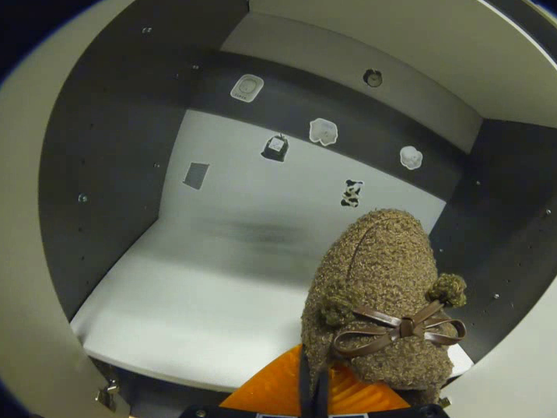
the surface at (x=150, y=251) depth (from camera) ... 289 millimetres
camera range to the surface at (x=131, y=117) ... 183 millimetres
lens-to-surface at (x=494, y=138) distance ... 314 millimetres
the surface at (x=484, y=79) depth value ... 228 millimetres
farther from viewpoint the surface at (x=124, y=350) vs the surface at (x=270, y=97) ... the surface at (x=270, y=97)
